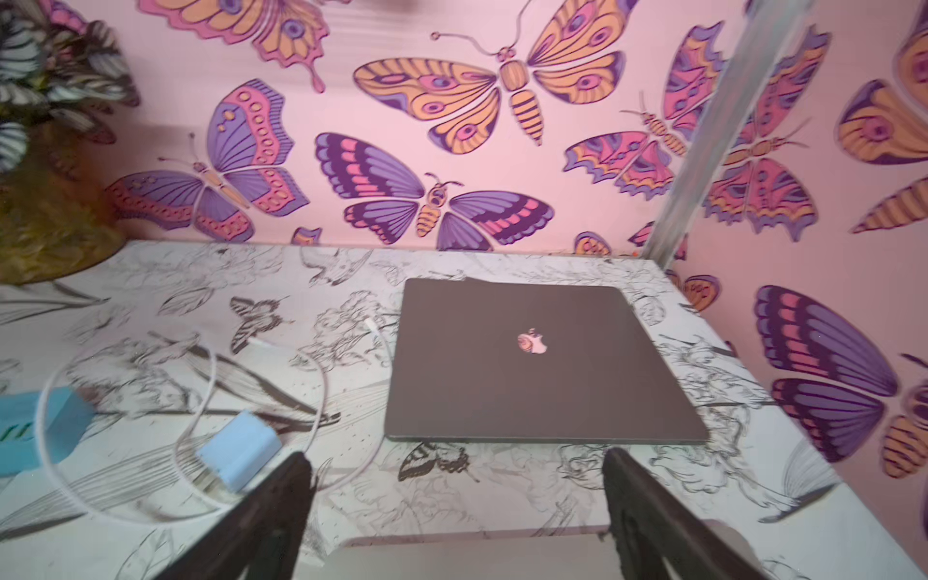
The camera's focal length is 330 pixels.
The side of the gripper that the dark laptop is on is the right.
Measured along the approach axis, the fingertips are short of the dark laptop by twenty-two centimetres.
